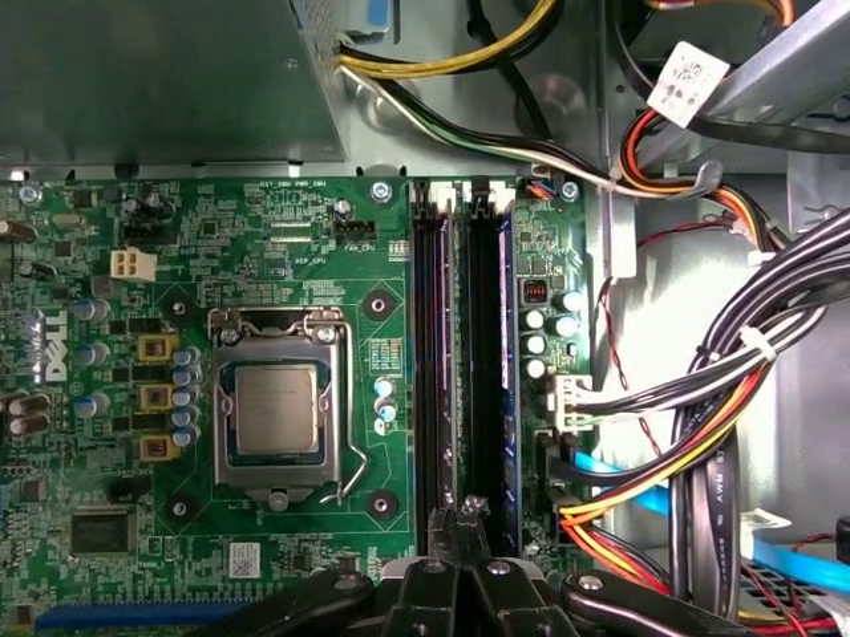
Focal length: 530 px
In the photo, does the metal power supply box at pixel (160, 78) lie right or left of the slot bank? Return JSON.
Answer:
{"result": "left"}
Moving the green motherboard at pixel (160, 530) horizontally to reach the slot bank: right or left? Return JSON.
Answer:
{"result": "right"}
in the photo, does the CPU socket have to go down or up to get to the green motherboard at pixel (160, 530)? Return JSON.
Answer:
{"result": "down"}
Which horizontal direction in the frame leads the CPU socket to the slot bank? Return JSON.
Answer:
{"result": "right"}
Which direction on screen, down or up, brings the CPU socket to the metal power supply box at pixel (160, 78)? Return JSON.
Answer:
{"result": "up"}
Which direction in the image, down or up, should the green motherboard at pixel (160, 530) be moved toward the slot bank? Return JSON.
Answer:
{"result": "up"}
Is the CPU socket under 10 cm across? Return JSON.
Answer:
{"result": true}
